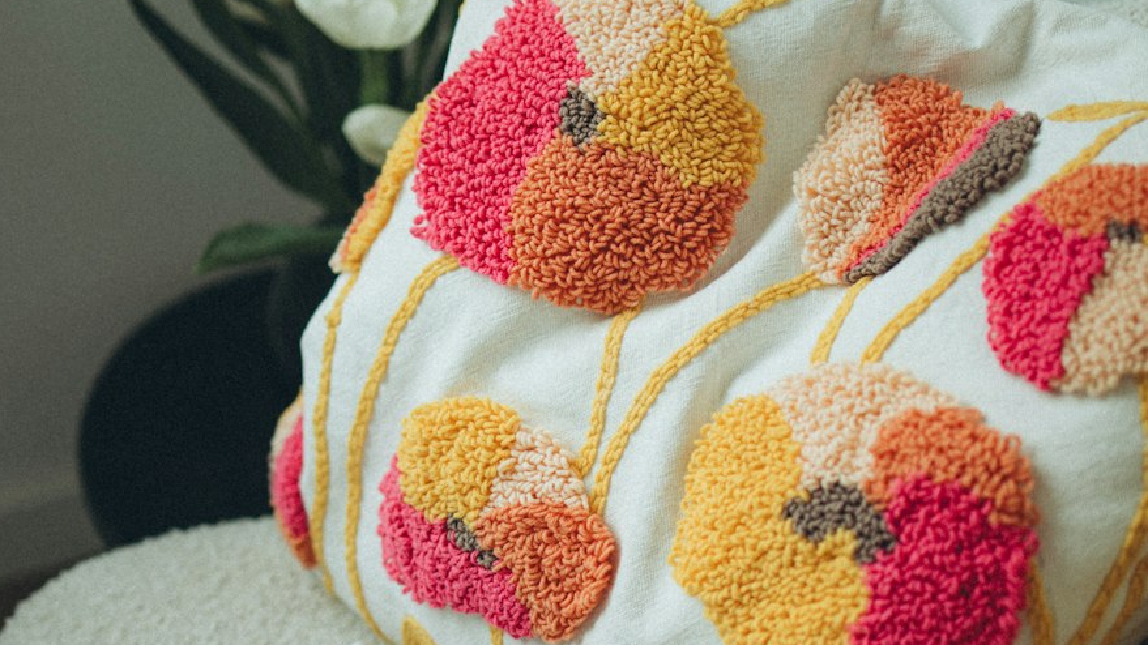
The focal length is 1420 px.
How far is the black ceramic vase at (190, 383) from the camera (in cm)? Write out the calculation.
Edges: (325, 257), (108, 547)
Actual span: about 28.5 cm
Span in pixels = sqrt((325 - 108)^2 + (547 - 257)^2) = 362 px
Distance = focal length * actual span / span in pixels = 1420 * 28.5 / 362 = 111.8 cm
